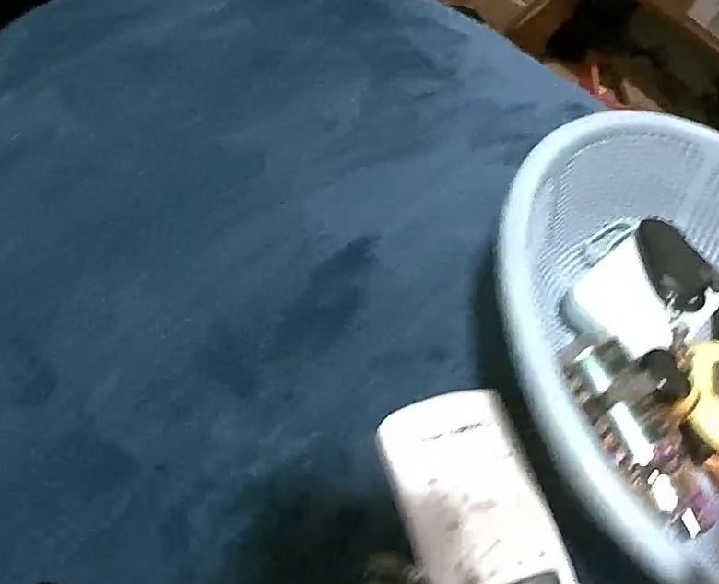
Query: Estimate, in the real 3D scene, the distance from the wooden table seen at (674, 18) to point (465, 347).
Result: 801 mm
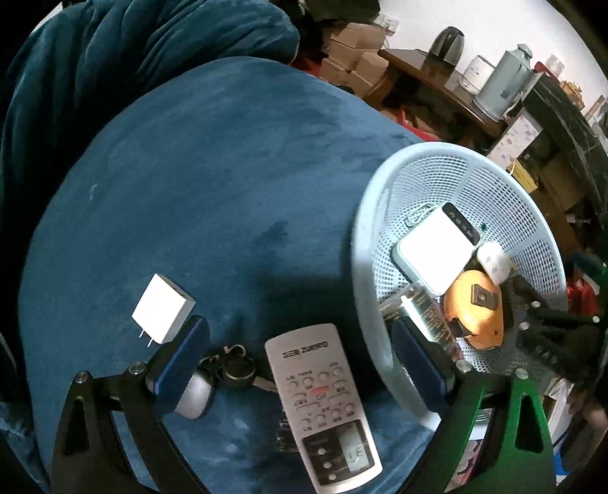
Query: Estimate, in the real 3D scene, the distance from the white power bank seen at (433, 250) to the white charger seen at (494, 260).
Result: 76 mm
